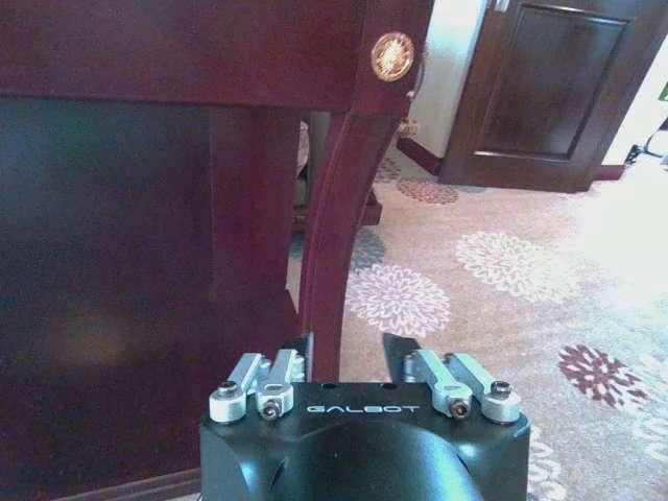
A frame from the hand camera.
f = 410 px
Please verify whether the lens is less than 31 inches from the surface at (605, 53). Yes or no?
no

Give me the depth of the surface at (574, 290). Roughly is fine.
roughly 140 centimetres

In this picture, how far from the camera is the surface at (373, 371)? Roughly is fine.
roughly 99 centimetres

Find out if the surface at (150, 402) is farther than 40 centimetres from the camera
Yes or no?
yes

